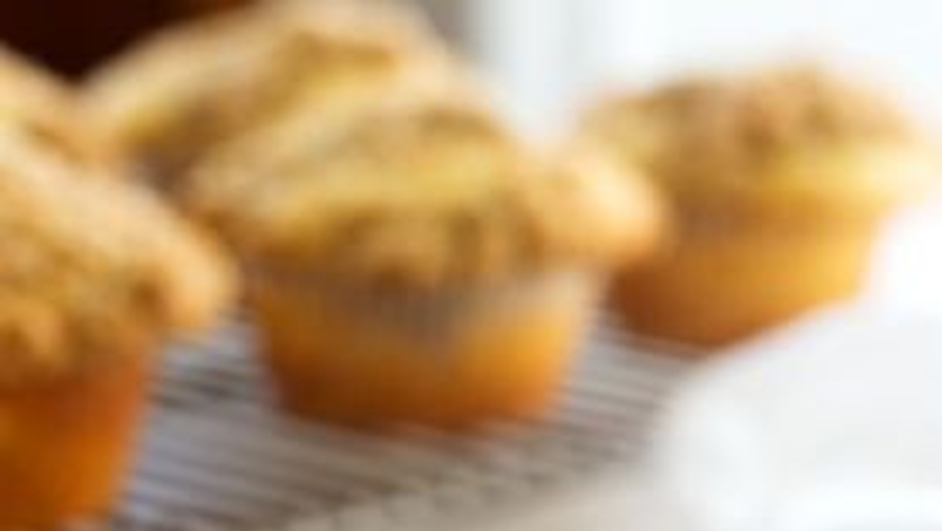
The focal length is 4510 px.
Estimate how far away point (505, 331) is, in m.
0.882
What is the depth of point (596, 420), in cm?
91.6
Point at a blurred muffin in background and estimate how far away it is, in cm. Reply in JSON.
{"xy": [419, 256], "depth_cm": 84.6}
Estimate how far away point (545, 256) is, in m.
0.858
